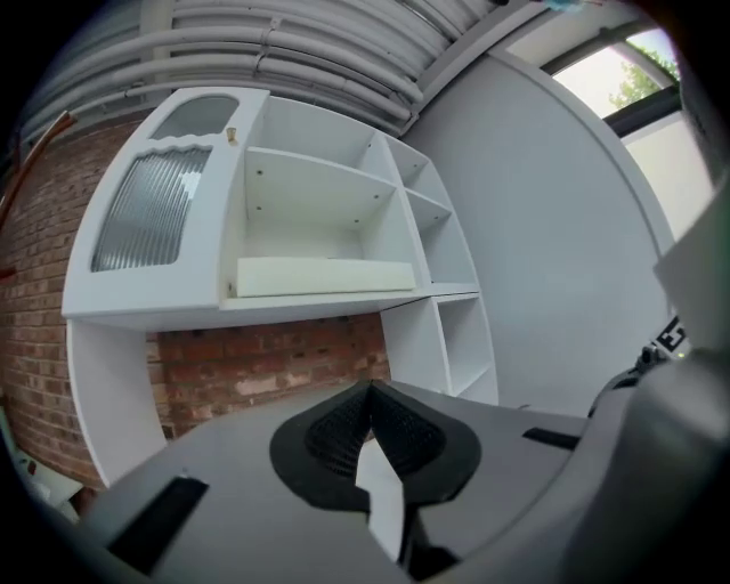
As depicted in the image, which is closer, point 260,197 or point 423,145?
point 260,197

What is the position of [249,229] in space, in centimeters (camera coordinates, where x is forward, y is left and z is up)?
(43.4, 34.8, 18.4)

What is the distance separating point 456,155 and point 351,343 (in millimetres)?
1221

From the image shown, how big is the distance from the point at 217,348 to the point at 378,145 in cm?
82.9

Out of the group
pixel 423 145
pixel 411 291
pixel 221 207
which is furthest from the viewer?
pixel 423 145

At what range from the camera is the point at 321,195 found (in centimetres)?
42.9

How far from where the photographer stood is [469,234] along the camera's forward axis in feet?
2.723

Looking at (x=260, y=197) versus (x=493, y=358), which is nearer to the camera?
(x=260, y=197)

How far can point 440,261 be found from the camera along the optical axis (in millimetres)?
662

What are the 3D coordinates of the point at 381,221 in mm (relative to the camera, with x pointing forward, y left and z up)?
(514, -44, 220)

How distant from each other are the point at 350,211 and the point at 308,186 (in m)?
0.168

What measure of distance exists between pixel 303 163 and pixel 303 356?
524mm

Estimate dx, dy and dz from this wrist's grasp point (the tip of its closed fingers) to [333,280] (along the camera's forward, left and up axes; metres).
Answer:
(0.162, 0.062, 0.073)

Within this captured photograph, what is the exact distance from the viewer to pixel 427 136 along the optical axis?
0.986 m

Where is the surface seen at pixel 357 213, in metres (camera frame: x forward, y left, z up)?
(0.542, 0.033, 0.261)

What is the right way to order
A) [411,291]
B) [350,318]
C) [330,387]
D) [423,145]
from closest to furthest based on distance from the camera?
[411,291], [330,387], [350,318], [423,145]

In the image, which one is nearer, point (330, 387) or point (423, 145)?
point (330, 387)

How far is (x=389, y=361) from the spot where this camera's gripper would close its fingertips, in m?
0.478

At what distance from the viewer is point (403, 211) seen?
0.434 meters

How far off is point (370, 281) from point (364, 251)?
0.330 meters

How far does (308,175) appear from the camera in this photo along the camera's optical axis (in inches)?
13.80

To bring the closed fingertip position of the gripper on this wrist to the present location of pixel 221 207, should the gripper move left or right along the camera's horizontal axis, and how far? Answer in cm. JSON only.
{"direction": "left", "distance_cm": 22.3}

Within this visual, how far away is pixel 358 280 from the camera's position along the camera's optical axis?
295mm

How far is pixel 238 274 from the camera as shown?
20.5 cm

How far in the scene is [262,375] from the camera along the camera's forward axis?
42.8 cm

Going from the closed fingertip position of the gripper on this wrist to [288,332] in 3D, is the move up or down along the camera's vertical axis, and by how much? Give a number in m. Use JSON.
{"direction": "down", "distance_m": 0.071}

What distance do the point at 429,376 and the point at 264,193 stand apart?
63.7cm
